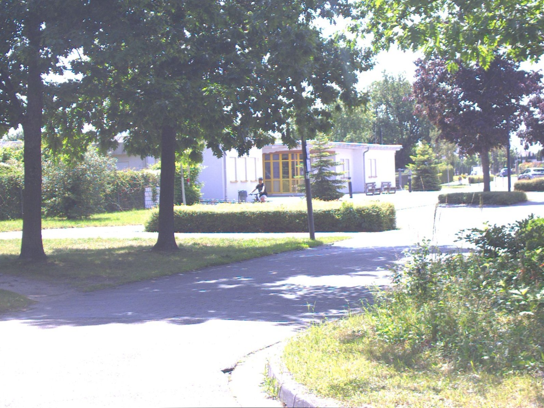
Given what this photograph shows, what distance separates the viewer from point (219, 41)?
79.7 feet

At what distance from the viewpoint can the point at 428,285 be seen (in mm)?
11502

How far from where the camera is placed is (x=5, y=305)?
53.3 feet

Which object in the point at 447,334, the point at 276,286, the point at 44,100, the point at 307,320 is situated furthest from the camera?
the point at 44,100

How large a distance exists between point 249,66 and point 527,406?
16366mm

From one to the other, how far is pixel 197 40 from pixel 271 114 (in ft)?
7.68

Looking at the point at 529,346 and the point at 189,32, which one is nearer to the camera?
the point at 529,346

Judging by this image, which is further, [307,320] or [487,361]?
[307,320]

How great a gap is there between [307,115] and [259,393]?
62.3 feet

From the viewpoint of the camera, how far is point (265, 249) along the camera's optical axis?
85.1 ft

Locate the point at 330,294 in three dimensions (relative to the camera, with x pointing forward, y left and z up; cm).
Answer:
(1671, -84, -129)

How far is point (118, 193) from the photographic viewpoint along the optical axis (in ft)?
162

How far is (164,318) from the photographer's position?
14.5 meters

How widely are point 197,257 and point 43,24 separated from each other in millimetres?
5595

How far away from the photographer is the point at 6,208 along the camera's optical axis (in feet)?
137

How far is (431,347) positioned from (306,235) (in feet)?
68.0

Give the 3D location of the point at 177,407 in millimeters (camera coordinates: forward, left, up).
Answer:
(8540, 694, -1484)

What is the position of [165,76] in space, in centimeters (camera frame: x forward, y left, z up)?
(2259, 207, 246)

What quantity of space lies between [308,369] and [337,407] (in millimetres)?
1375

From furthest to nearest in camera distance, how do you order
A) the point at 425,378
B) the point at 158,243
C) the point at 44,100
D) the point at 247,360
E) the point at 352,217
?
the point at 352,217
the point at 158,243
the point at 44,100
the point at 247,360
the point at 425,378

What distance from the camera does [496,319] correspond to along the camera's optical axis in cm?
974

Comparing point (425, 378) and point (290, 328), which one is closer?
point (425, 378)

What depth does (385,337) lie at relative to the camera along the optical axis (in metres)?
10.9
